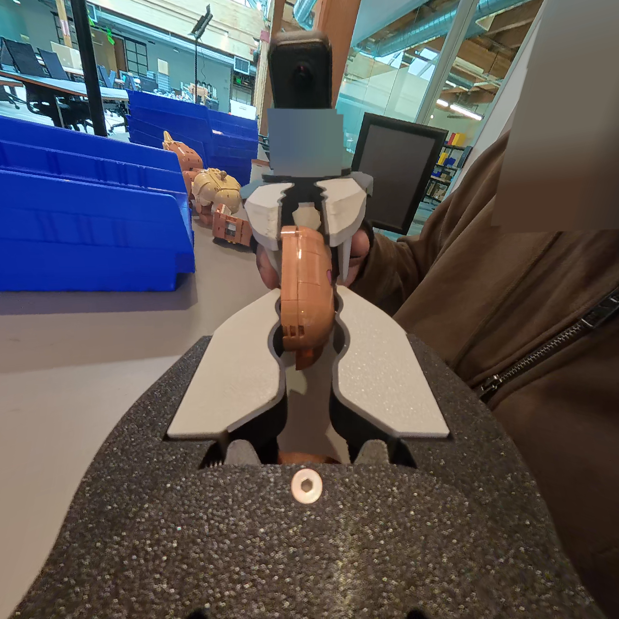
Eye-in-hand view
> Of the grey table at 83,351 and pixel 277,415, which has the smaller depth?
That's pixel 277,415.
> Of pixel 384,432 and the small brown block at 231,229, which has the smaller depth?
That's pixel 384,432.
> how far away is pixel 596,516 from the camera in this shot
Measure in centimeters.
Somewhere near 13.2cm.
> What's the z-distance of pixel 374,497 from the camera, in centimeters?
Close to 4.8cm.
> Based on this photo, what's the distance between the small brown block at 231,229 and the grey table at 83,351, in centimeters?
Best guess: 24.9cm.
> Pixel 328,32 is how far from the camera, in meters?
1.280m, roughly.
